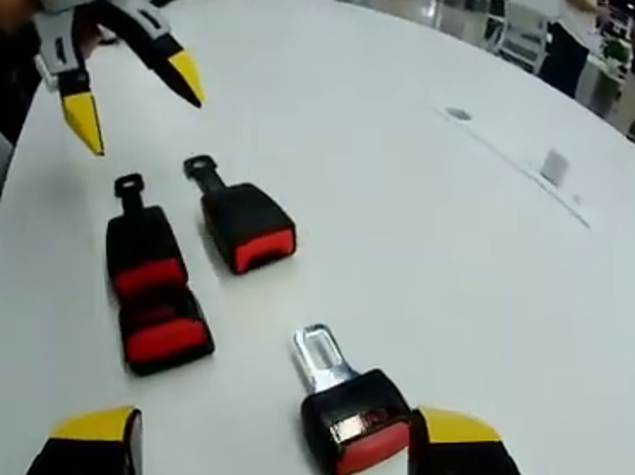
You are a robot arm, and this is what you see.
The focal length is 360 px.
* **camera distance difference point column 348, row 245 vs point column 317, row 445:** 131 millimetres
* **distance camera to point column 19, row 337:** 182 millimetres
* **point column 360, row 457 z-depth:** 147 millimetres
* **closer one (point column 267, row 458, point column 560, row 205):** point column 267, row 458
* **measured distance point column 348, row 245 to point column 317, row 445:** 164 millimetres
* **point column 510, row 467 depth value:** 68 millimetres
